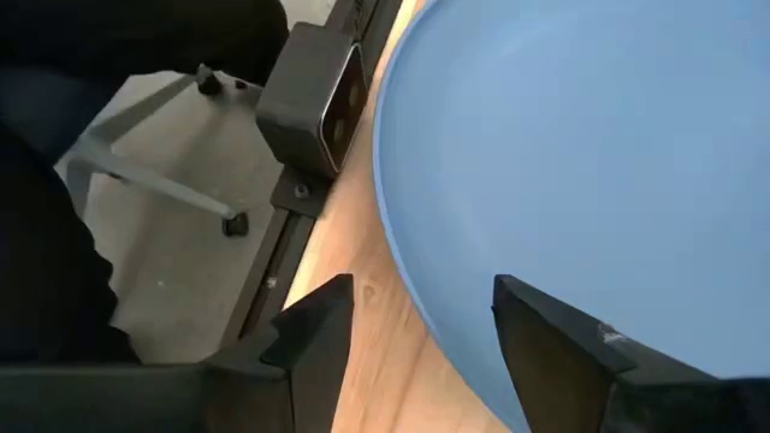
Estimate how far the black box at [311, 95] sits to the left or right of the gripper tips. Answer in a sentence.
The left/right displacement of the black box at [311, 95] relative to the tool tip is 39 millimeters to the left.

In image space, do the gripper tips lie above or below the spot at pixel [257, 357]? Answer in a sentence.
In the picture, the gripper tips are above the spot at pixel [257, 357].

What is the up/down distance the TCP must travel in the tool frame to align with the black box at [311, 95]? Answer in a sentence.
Seen from the wrist camera, the black box at [311, 95] sits off the gripper axis vertically, at 47 millimeters up.

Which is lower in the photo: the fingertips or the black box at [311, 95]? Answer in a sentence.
In the photo, the fingertips appear lower than the black box at [311, 95].

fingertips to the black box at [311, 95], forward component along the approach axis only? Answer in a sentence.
The approach-axis offset between the TCP and the black box at [311, 95] is 53 millimeters.

